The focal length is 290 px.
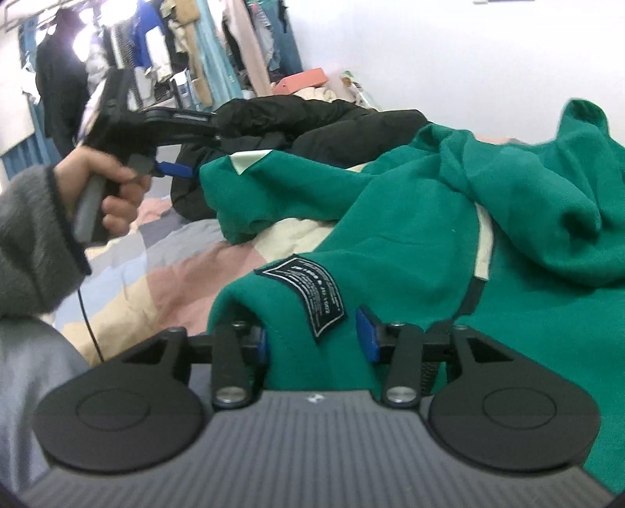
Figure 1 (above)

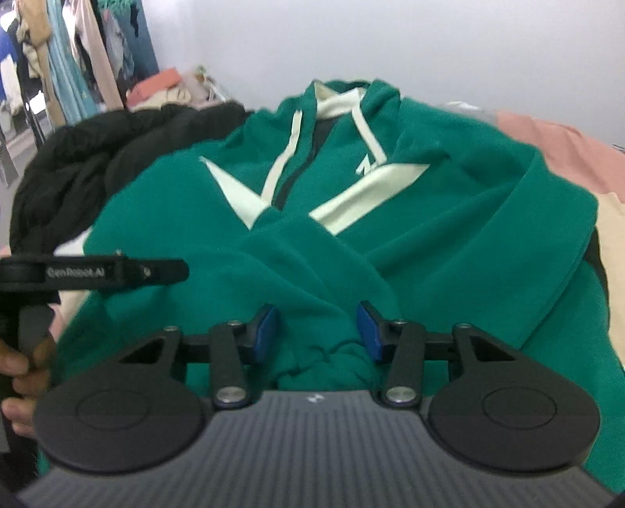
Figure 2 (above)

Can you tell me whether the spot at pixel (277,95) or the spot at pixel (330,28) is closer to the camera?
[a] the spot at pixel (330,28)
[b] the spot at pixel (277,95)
[a] the spot at pixel (330,28)
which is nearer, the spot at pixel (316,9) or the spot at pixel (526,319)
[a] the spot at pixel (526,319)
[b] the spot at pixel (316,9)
[a] the spot at pixel (526,319)
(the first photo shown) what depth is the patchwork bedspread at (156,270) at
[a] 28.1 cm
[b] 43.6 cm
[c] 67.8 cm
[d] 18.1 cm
[b] 43.6 cm
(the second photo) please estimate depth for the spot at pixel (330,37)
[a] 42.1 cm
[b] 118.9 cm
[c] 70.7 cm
[b] 118.9 cm
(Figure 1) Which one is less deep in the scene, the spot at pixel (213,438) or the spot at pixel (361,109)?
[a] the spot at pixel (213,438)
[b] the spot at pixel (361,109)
[a] the spot at pixel (213,438)
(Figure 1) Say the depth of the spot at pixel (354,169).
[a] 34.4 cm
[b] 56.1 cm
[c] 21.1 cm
[b] 56.1 cm
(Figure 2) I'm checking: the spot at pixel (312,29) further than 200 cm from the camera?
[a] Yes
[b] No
[b] No
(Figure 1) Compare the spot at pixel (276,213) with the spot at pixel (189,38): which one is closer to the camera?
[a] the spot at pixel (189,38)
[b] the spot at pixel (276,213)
[b] the spot at pixel (276,213)
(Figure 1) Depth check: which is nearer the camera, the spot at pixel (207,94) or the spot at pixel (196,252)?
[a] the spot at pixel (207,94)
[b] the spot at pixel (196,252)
[b] the spot at pixel (196,252)
